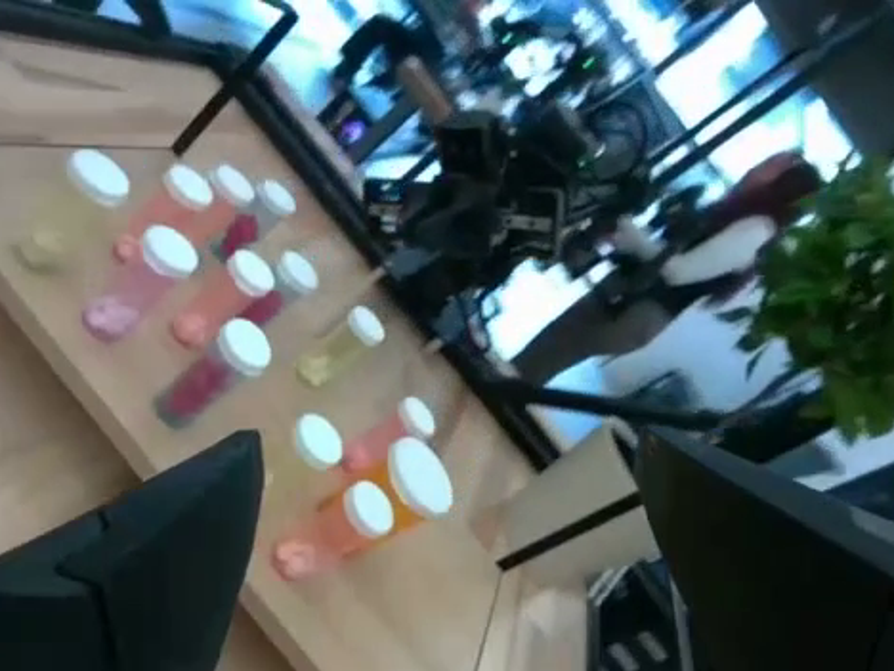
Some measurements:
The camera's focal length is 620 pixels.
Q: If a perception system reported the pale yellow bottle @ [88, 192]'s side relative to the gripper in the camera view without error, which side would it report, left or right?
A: left
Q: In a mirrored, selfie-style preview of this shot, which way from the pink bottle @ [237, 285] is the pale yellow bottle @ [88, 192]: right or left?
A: right
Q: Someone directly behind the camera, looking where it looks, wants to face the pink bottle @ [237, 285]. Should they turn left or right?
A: left
